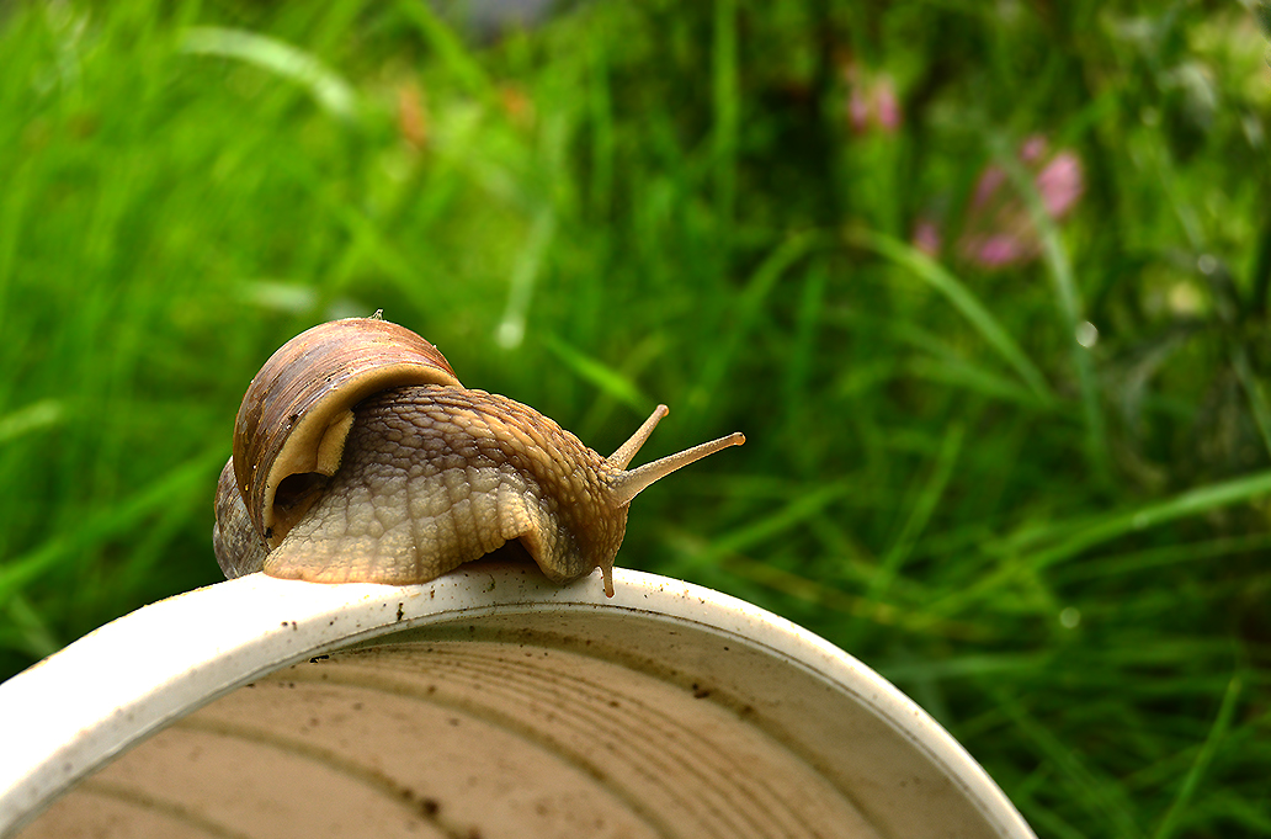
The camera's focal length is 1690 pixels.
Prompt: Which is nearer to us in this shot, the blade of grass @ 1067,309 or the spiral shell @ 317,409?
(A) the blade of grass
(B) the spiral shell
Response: B

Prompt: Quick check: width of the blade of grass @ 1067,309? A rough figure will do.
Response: 5 mm

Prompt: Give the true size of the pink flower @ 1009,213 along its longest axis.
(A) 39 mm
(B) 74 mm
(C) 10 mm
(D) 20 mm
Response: A

